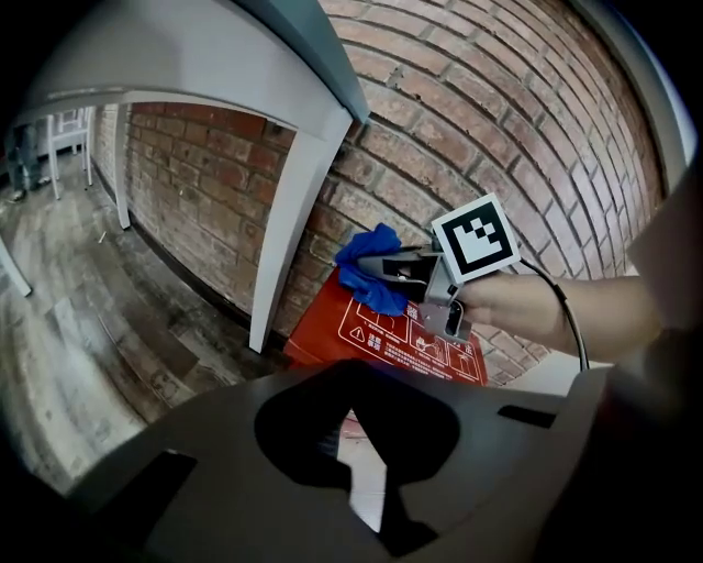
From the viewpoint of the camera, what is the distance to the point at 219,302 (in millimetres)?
533

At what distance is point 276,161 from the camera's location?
26.6cm

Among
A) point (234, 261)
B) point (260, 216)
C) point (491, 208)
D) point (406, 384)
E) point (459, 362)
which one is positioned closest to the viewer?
point (406, 384)

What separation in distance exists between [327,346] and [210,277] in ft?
1.981

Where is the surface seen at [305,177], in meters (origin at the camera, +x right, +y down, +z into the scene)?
(-0.066, -0.145, 0.207)

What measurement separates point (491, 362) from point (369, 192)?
668 millimetres

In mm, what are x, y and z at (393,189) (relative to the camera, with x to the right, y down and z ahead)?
(71, -157, 261)

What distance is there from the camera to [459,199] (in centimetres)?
24.4

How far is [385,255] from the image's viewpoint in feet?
0.645

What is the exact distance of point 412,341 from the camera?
0.220 m

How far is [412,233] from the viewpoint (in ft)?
0.970

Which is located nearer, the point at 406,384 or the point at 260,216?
the point at 406,384

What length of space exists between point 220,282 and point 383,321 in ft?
1.903

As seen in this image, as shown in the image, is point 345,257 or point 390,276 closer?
point 390,276

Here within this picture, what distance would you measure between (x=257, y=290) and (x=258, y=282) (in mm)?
29

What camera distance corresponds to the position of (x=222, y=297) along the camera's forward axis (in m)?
0.532

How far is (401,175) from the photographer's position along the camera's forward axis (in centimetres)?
24.6

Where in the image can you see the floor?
(77,297)
